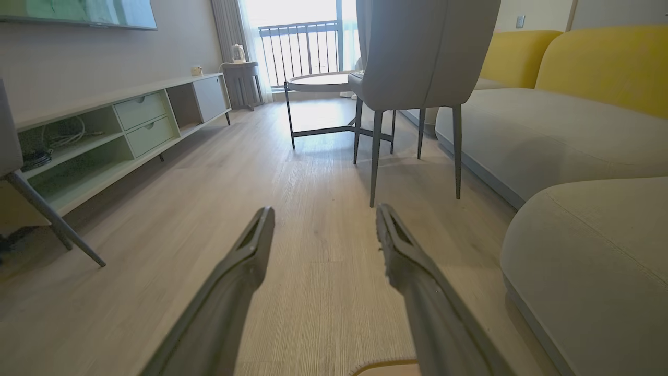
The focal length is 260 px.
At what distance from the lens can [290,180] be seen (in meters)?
1.477

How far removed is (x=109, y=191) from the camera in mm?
1575

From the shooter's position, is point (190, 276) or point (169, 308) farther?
point (190, 276)

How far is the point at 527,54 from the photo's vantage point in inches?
69.90

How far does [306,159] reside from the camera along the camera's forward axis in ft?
5.771

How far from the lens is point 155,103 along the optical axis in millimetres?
1632

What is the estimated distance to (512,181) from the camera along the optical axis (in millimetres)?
993

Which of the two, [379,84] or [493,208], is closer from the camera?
[379,84]

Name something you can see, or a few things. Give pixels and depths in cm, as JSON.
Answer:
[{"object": "grey chair", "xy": [418, 51], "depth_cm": 84.9}, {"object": "round table", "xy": [319, 81], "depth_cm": 164.2}, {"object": "low cabinet", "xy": [130, 115], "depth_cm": 142.8}]

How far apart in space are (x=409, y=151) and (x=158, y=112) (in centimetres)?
168.4

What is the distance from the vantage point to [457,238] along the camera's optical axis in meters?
0.927

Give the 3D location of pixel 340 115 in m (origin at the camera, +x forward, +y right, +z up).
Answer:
(2.828, 0.090, 0.716)

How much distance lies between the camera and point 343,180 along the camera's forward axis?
4.678ft

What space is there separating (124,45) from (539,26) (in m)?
3.503

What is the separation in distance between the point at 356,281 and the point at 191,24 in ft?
11.735

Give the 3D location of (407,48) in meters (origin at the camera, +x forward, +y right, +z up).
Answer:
(0.846, 0.252, 0.438)

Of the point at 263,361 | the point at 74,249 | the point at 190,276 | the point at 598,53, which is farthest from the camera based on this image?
the point at 598,53

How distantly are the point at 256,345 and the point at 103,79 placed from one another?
2165 millimetres
